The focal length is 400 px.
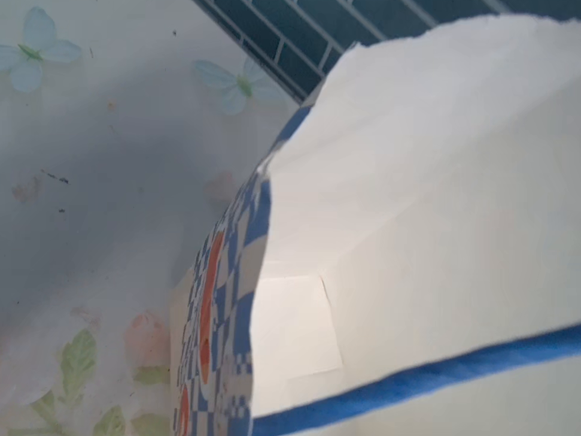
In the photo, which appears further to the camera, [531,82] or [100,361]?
[100,361]

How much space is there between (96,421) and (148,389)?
4.8 cm

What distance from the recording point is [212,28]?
1.747 feet

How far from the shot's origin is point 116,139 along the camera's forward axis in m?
0.419

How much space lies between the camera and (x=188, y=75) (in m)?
0.490

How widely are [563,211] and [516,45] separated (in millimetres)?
68

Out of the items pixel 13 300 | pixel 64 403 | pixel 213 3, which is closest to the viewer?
pixel 64 403

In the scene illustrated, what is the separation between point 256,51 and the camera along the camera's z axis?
1.909 ft

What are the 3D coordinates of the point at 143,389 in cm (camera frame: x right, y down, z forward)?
(-12.7, 13.9, 31.5)

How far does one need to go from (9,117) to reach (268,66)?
13.01 inches

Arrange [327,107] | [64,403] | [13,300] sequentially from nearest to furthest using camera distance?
[327,107], [64,403], [13,300]

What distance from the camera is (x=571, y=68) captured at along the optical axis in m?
0.157

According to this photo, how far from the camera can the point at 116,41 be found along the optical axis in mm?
477

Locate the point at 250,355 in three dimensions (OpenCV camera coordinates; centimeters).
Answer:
(-0.9, 2.7, 8.1)

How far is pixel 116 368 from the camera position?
1.037 ft

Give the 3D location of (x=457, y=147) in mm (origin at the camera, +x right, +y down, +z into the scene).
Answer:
(70, -26, 195)

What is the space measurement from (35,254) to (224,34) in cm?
34.3

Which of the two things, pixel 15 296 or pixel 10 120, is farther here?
pixel 10 120

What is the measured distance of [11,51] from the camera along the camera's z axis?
1.392 feet

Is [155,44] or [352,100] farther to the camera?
[155,44]

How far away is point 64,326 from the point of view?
31.6 centimetres

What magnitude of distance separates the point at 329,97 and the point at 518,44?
2.25 inches

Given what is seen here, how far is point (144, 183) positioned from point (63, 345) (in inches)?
6.73
